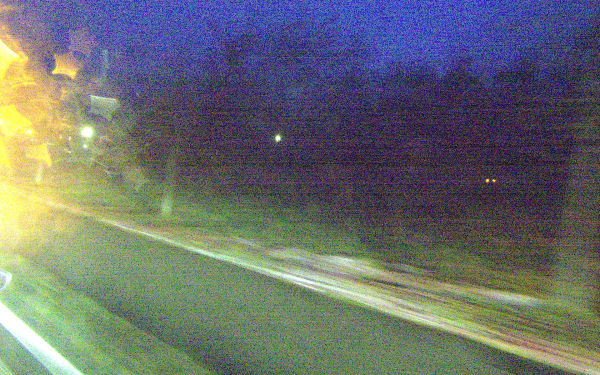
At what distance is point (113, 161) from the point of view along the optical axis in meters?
21.7

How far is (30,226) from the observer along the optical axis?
21.6ft

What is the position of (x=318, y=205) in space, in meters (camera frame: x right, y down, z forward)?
(0.67, 0.34, 11.76)

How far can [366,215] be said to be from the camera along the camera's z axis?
35.0ft

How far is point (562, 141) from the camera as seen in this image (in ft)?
17.8

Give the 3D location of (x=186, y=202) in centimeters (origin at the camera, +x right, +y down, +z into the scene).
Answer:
(-499, 29, 1340)

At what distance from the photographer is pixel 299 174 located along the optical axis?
1395 cm

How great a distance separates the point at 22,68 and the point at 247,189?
13232mm

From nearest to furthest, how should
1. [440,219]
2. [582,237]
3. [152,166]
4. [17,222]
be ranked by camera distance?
1. [582,237]
2. [17,222]
3. [440,219]
4. [152,166]

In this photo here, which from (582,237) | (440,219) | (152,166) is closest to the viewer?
(582,237)

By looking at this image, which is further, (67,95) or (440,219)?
(67,95)

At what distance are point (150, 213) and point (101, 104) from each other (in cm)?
1032

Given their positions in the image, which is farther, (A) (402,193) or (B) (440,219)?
(A) (402,193)

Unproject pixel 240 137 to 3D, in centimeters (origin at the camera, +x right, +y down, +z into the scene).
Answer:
(-355, -326, 1806)

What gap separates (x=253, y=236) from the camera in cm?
977

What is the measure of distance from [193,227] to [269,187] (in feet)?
12.2

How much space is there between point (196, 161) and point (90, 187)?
6.17 m

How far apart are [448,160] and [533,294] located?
7.26 metres

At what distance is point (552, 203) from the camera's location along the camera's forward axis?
31.9 feet

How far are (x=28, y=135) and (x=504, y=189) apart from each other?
23690mm

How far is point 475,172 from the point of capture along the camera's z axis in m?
11.6

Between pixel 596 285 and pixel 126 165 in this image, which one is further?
pixel 126 165

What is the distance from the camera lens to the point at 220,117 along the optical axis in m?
18.6
